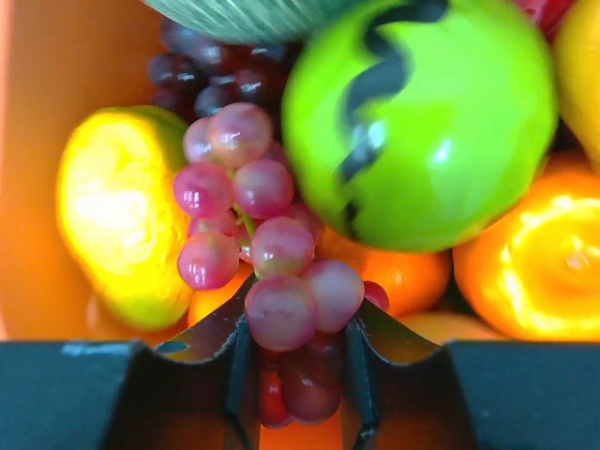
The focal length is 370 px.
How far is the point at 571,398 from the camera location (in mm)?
31

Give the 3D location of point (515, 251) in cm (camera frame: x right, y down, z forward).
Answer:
(7.9, 0.9, 13.7)

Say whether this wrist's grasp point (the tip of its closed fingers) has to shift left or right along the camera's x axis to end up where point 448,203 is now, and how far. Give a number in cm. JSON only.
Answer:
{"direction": "right", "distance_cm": 4.1}

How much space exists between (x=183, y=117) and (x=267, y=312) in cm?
10.7

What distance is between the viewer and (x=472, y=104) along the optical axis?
8.9cm

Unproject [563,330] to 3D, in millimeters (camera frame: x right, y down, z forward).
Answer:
(100, 39, 139)

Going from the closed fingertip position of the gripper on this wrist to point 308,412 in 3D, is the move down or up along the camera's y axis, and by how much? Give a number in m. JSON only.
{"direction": "down", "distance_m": 0.030}

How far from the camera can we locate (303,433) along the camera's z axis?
0.164m

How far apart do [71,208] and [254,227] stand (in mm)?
78

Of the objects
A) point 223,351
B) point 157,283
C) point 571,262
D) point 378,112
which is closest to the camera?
point 223,351

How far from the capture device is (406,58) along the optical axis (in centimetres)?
9.0

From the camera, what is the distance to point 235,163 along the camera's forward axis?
0.113m

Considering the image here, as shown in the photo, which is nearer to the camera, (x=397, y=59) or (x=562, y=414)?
(x=562, y=414)

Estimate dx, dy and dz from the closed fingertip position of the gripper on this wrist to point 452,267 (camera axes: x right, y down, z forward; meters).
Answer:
(0.071, -0.001, 0.022)

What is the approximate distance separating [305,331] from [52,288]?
0.408 feet

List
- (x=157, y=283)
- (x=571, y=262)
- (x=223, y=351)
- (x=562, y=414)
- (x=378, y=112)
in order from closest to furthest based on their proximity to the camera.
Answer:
(x=562, y=414) → (x=223, y=351) → (x=378, y=112) → (x=571, y=262) → (x=157, y=283)

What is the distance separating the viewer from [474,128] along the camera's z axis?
90 millimetres

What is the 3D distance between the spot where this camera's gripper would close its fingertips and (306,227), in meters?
0.036

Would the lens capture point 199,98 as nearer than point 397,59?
No

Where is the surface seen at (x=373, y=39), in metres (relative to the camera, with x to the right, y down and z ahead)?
(0.018, -0.048, 0.093)

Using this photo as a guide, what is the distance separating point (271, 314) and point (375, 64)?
0.067 m

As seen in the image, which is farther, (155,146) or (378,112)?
(155,146)

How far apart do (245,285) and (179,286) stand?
50 mm

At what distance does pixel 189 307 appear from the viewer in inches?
6.79

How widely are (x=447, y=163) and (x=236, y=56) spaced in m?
0.096

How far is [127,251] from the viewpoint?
0.470 ft

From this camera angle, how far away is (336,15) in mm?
105
